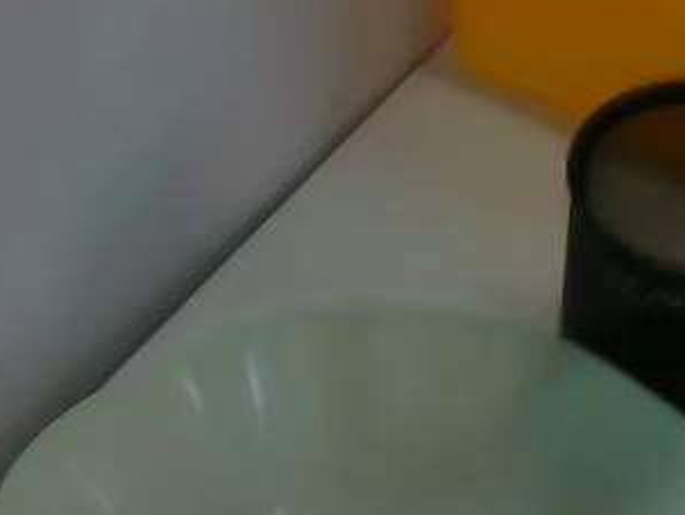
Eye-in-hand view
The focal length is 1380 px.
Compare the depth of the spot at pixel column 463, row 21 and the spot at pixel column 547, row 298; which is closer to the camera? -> The spot at pixel column 547, row 298
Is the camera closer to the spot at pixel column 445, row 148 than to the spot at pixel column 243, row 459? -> No
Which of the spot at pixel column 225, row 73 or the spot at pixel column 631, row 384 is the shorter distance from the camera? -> The spot at pixel column 631, row 384
